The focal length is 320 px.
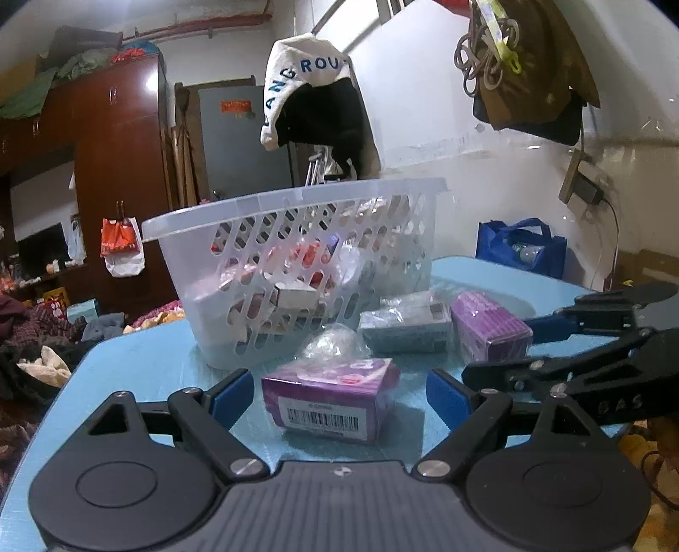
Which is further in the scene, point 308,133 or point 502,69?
point 308,133

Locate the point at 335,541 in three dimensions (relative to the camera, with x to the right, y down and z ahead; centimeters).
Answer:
(-0.1, 4.0, 4.2)

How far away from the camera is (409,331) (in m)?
0.220

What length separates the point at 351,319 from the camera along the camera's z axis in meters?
0.280

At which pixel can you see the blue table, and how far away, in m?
(144,361), 0.272 m

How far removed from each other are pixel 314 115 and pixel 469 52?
906 mm

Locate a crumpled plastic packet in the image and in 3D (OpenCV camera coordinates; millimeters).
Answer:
[335,344], at (-2, 28, 204)

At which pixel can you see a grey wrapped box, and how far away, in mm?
(403, 327), 220 mm

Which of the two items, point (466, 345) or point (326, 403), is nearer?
point (326, 403)

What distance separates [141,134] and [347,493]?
2644 mm

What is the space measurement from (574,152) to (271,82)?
48.39 inches

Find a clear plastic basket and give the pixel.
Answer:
(297, 204)

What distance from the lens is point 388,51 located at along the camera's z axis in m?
1.001

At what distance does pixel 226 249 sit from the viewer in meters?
0.202

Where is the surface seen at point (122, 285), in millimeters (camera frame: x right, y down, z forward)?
(-1693, -123, 2039)

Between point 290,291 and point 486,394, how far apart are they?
0.173m

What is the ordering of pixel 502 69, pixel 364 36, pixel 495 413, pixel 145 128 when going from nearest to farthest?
pixel 495 413 → pixel 502 69 → pixel 364 36 → pixel 145 128

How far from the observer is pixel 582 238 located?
1.879 ft

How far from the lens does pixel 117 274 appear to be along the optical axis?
195.0 cm

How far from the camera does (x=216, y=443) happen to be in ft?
0.225

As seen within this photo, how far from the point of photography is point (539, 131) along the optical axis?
476mm

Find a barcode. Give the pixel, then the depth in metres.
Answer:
(331, 401), 0.138 metres
